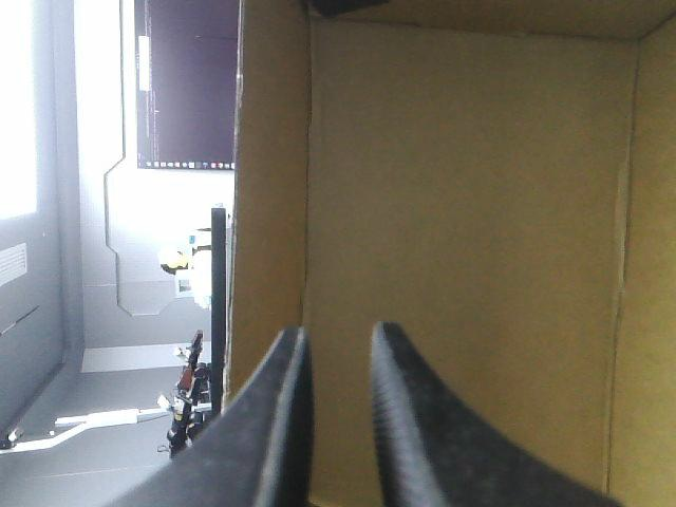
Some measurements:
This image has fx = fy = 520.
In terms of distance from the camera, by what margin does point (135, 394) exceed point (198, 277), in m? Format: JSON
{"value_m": 2.38}
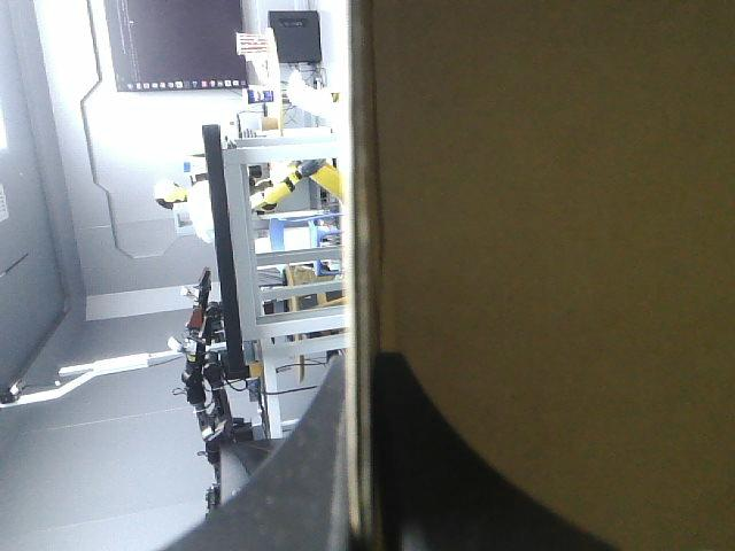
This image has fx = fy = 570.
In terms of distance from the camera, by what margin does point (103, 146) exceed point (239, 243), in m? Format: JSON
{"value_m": 3.55}
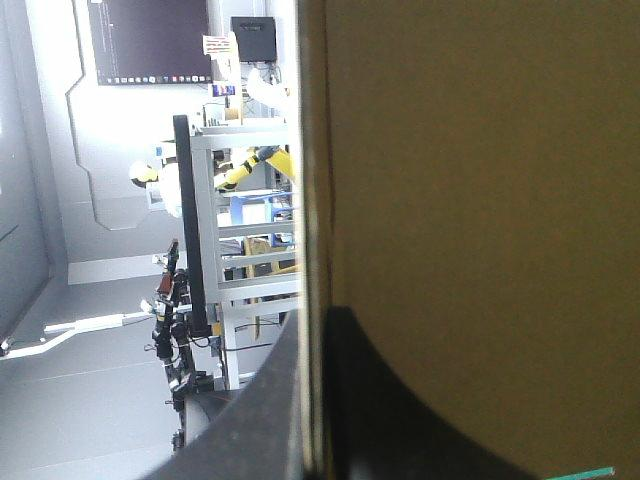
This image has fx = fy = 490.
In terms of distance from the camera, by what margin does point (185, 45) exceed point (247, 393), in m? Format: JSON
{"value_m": 5.09}
